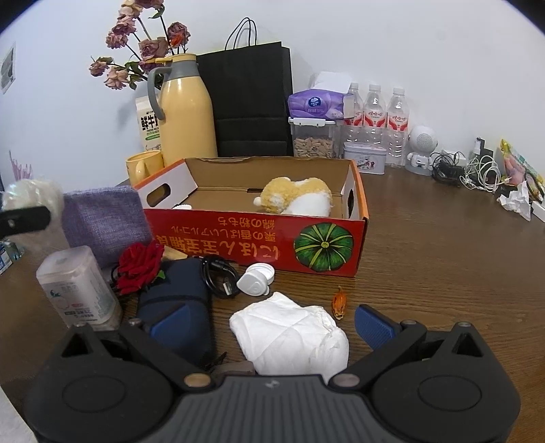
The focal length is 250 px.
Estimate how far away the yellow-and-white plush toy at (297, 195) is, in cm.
35.8
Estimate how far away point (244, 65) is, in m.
0.514
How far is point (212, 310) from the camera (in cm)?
23.5
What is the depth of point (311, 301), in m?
0.240
